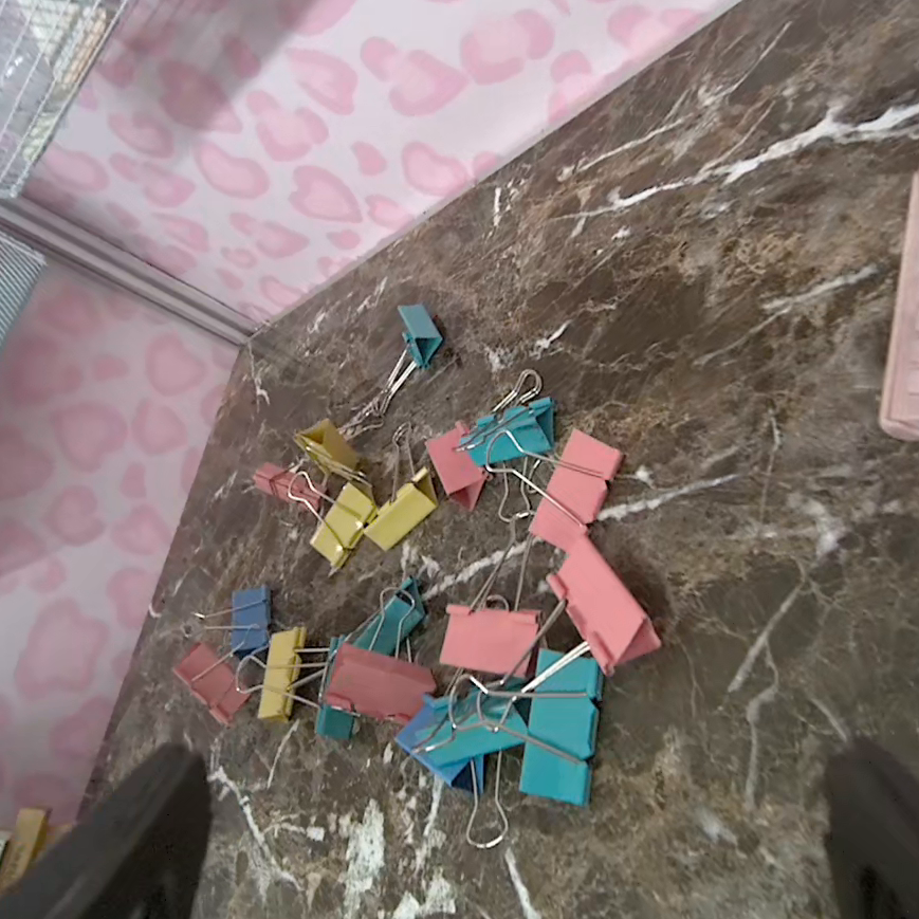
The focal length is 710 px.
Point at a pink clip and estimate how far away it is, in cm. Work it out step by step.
Location: (607, 613)
Endpoints: (569, 555), (634, 658)
Size in the image = sqrt((634 - 569)**2 + (658 - 555)**2) = 122 px
Real size ~ 5.0 cm
Distance = focal length * real size / size in the image = 710 * 5.0 / 122 = 29.1 cm
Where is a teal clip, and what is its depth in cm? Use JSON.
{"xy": [417, 323], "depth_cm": 51.4}
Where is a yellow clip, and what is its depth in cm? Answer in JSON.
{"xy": [409, 508], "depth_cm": 43.8}
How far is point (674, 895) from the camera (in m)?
0.24
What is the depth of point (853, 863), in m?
0.09
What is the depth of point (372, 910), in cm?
34.2
